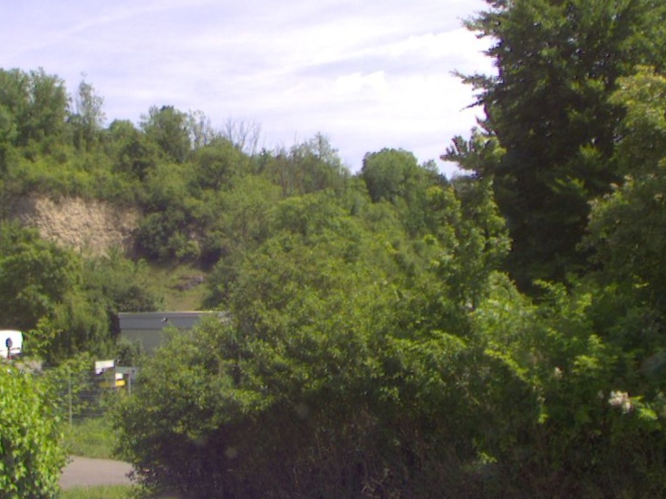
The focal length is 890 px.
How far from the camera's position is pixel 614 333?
12.2 m

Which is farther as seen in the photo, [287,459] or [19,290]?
[19,290]

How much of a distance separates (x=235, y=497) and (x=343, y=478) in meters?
2.90

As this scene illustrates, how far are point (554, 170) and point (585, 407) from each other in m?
13.7

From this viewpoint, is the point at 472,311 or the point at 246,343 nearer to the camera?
the point at 472,311

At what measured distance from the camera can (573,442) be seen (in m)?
11.7

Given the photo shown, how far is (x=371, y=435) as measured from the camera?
13.2 metres

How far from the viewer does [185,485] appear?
1467 cm

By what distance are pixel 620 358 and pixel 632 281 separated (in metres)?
2.54

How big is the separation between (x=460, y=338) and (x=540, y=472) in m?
2.23

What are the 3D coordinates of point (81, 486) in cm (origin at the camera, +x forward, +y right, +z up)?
(1944, -575, -522)

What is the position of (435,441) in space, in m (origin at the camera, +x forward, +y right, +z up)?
(12.48, 1.38, -2.55)

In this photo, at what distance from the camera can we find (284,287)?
15737 mm

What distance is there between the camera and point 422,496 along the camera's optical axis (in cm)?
1229

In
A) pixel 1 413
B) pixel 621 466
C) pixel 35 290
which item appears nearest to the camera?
pixel 1 413

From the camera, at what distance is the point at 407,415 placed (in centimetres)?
1338

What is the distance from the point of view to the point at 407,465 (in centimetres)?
1308

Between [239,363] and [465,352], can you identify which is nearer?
[465,352]

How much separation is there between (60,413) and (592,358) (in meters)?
6.42

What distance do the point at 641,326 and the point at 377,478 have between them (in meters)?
3.96

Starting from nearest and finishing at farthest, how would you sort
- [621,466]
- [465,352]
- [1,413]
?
[1,413] < [621,466] < [465,352]

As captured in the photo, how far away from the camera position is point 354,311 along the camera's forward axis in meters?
13.8

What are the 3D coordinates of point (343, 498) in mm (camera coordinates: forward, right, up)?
(13116, 150, -3535)
